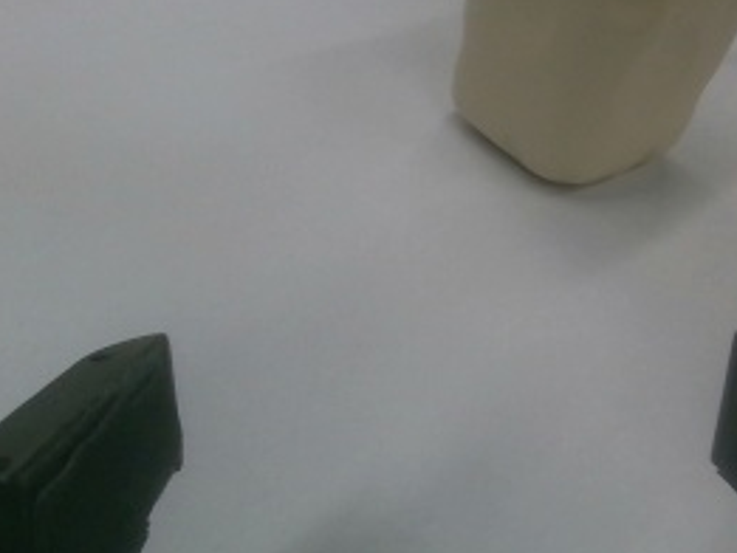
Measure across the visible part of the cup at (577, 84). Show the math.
True span ≈ 9.5 cm
Endpoints: (456, 84), (704, 84)
Span in pixels = 704 - 456 = 248 px
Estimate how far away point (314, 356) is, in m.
0.18
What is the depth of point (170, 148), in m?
0.24
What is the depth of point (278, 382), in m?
0.17
